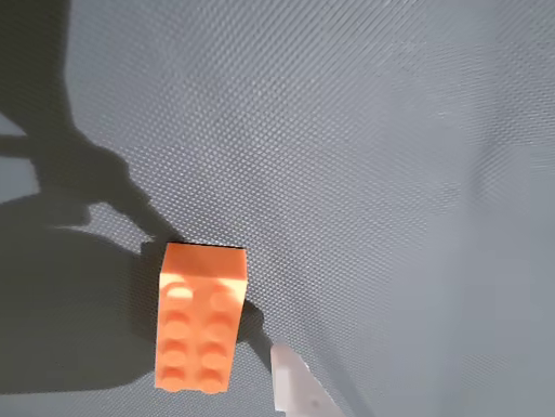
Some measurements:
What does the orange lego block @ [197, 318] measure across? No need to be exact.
The orange lego block @ [197, 318] has a width of 0.02 m.

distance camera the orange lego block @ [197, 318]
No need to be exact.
Looking through the camera, the orange lego block @ [197, 318] is about 0.09 m away.

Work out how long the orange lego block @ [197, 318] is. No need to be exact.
At full length, the orange lego block @ [197, 318] measures close to 0.04 m.

